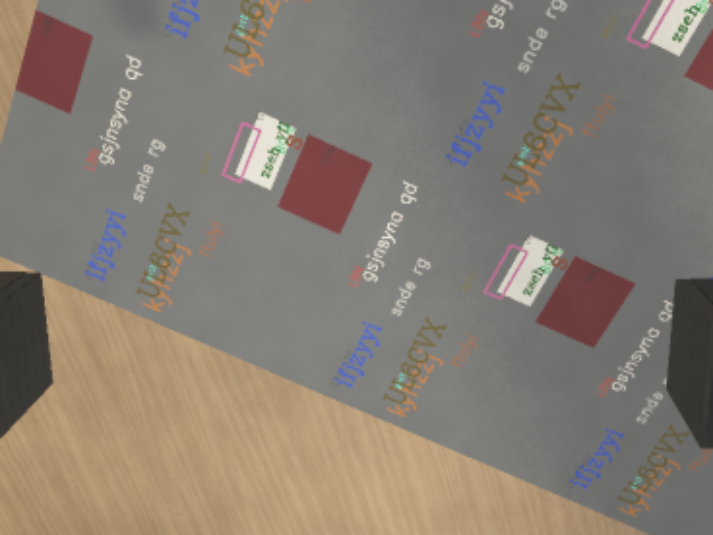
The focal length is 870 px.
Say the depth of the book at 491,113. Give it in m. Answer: 0.205 metres
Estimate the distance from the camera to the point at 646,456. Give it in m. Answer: 0.244 metres
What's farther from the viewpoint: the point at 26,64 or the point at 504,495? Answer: The point at 504,495
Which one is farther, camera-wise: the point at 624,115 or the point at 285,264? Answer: The point at 285,264
